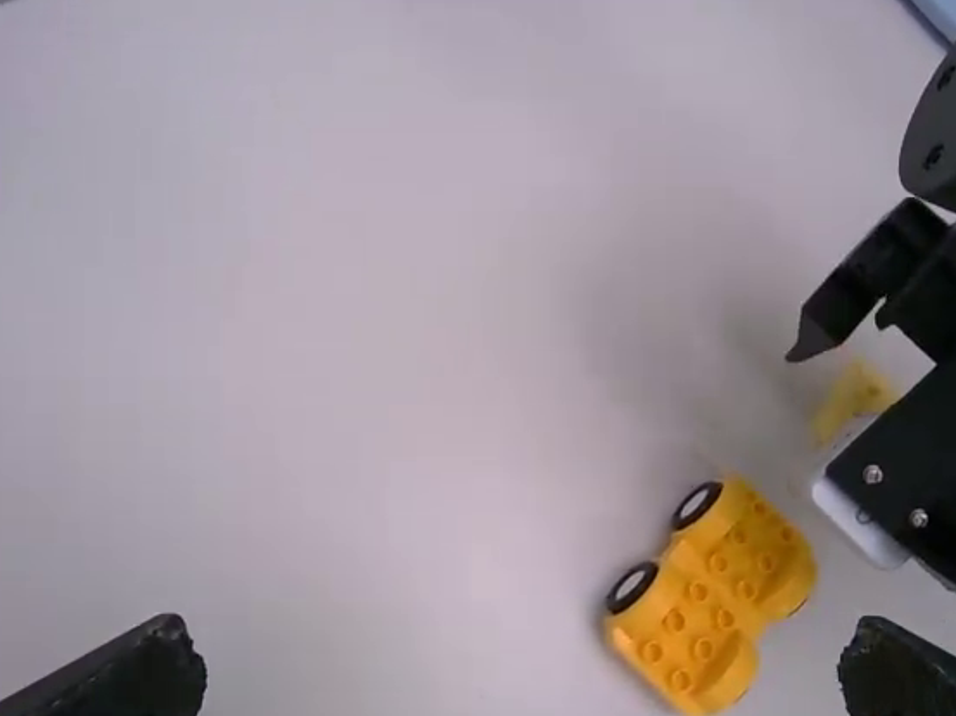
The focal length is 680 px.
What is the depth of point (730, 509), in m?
0.282
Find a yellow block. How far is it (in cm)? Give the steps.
Position in the image: (854, 403)
Opposite edges: (811, 422), (882, 376)
Span in pixels = sqrt((882 - 811)**2 + (422 - 376)**2) = 85 px
True span ~ 4.2 cm
Depth = focal length * true span / span in pixels = 680 * 4.2 / 85 = 33.6 cm
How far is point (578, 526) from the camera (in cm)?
29.5
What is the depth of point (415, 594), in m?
0.270
